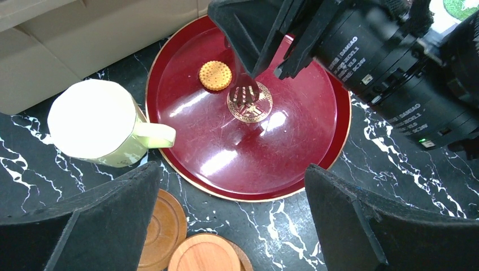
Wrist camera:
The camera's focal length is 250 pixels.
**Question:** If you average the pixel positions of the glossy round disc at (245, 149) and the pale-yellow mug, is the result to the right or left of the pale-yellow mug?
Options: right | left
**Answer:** right

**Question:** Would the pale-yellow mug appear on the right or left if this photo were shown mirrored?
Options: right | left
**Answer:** right

